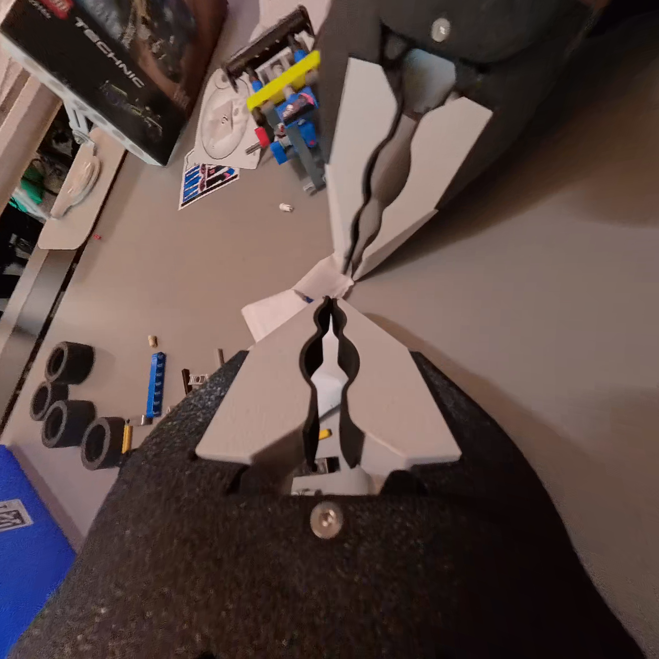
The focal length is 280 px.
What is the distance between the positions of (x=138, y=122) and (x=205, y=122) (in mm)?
75

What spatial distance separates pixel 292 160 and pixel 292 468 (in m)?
0.254

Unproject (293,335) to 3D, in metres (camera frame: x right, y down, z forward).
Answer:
(-0.014, 0.002, 0.105)

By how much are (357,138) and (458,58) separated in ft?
0.150

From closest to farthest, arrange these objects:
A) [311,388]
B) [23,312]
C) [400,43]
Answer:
[311,388] → [400,43] → [23,312]

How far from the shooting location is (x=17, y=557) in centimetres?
21.0

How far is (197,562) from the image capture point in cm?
4.5

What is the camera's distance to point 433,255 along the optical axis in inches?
6.60

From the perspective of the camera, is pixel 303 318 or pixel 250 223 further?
pixel 250 223

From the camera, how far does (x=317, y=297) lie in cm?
18.2

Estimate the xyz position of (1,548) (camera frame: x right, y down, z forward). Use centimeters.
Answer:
(-25.0, 16.7, 21.1)

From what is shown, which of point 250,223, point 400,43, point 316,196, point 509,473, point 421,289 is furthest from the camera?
point 250,223

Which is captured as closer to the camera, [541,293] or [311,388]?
[311,388]

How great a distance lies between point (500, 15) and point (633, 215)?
0.351 feet

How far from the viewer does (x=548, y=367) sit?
13.0 cm

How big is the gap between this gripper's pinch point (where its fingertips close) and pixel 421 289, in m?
0.057

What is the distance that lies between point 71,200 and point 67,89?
0.755ft

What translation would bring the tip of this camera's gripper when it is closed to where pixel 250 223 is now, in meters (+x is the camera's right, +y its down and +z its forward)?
(-0.070, -0.079, 0.093)

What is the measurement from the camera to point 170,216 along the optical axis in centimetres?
30.7

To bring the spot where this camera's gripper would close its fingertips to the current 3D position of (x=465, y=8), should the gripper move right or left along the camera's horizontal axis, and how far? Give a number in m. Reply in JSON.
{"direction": "right", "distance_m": 0.047}

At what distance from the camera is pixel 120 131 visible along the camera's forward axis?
29.1cm

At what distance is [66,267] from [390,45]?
18.88 inches

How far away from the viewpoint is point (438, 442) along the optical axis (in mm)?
68

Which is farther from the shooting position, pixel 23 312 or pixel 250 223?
pixel 23 312

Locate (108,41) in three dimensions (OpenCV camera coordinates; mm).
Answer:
(-213, -278, 266)

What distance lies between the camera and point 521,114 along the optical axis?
0.358 feet

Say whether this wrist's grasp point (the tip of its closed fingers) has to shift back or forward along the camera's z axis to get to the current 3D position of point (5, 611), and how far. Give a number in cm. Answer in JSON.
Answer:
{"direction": "forward", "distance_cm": 2.2}
